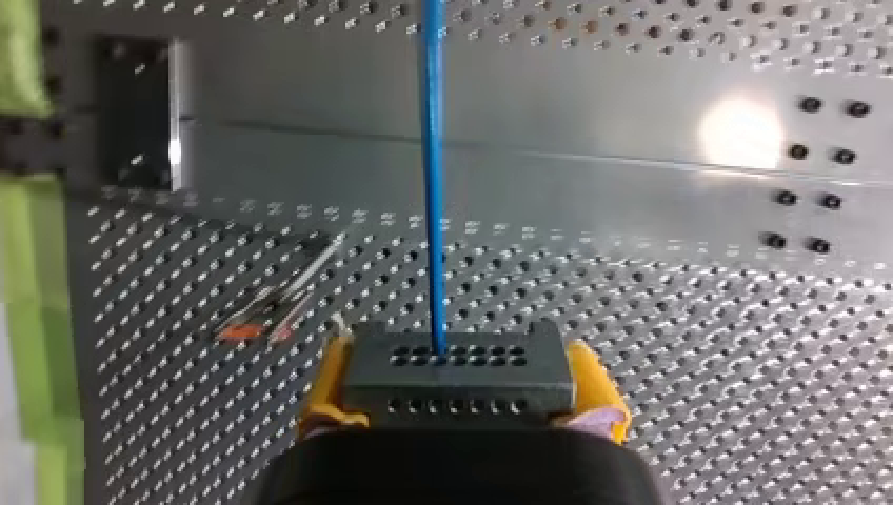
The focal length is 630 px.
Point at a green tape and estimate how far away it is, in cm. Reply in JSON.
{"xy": [32, 203], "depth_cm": 45.6}
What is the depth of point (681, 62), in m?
0.405
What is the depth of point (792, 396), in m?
0.465
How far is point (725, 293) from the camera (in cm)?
44.6
